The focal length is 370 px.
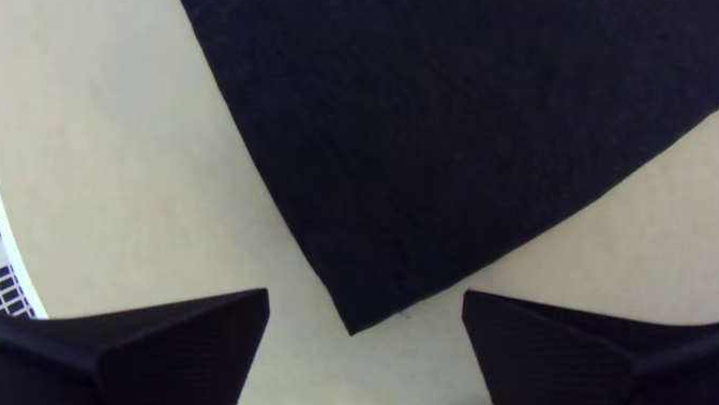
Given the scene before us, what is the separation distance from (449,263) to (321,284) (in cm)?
5.4

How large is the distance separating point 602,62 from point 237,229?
0.576ft

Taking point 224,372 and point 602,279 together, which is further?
point 602,279

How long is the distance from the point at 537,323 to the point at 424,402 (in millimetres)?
116

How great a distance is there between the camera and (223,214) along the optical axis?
152 millimetres

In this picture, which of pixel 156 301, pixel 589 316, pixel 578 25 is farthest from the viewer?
pixel 156 301

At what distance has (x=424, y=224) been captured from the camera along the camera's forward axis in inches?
5.72

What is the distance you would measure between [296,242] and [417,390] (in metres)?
0.091

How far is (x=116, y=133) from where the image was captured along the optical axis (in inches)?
5.93

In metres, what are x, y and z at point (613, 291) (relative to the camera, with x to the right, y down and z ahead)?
(0.121, 0.043, 0.143)

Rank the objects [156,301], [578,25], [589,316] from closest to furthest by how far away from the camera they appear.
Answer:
[589,316], [578,25], [156,301]

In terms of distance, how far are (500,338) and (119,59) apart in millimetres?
196

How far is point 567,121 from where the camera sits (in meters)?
0.133

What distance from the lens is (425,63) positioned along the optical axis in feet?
0.442

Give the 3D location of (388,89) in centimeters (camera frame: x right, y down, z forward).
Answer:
(1.1, -4.4, 13.8)

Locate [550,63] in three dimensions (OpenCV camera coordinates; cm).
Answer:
(7.8, -5.7, 13.0)

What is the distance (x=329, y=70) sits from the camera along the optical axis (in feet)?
0.454

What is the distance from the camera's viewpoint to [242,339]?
3.53 inches

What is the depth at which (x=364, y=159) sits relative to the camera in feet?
0.469

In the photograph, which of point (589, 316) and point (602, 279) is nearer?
point (589, 316)

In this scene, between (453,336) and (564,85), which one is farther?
(453,336)

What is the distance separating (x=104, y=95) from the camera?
0.148 meters

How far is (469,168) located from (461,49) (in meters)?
0.047
